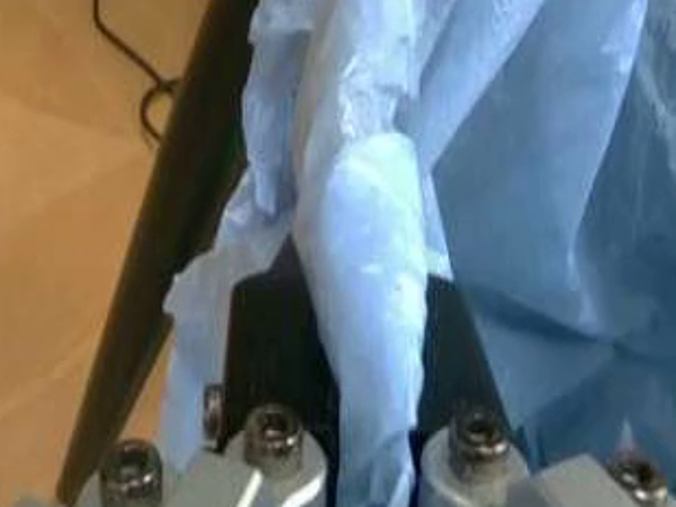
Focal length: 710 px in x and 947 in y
How far away does point (49, 136) sit from the point where this was shot? Answer: From the lens, point (49, 136) is about 31.7 inches away.
For the log: distance between point (552, 184) and point (285, 300)? Answer: The actual distance between point (552, 184) and point (285, 300) is close to 3.4 inches.
distance from camera to point (408, 280)? Answer: The range from the camera to point (408, 280) is 3.8 inches.
Guess how far point (285, 300) is from the lens. Answer: The picture puts point (285, 300) at a depth of 4.2 inches.
How much distance separates the camera from point (552, 184)? Answer: The range from the camera to point (552, 184) is 6.6 inches.
Between point (556, 160) and point (138, 368), which is at greater depth? Answer: Of point (556, 160) and point (138, 368), the one sitting further away is point (138, 368).
